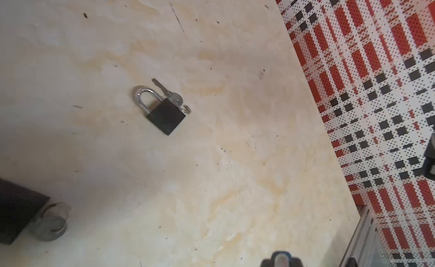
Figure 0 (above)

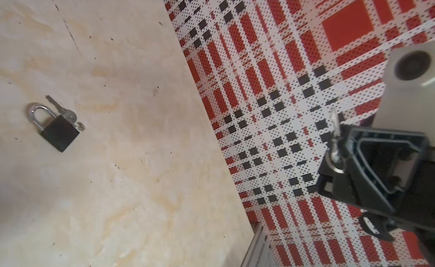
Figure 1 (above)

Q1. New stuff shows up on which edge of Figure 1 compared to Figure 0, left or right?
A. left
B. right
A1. B.

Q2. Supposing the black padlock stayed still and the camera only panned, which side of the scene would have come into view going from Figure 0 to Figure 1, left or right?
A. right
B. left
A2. A.

